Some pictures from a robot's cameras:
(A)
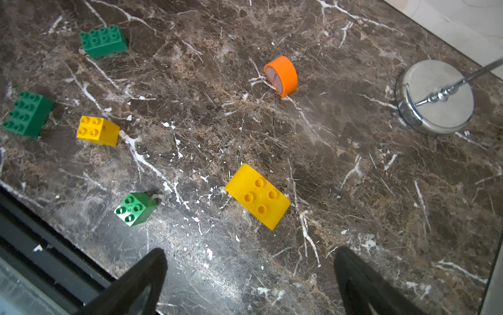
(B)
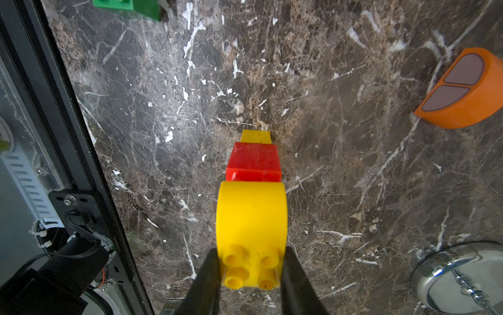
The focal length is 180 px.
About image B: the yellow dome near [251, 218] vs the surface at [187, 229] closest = The yellow dome near [251, 218]
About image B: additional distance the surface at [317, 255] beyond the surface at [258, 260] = 208 mm
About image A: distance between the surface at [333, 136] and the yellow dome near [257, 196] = 230 mm
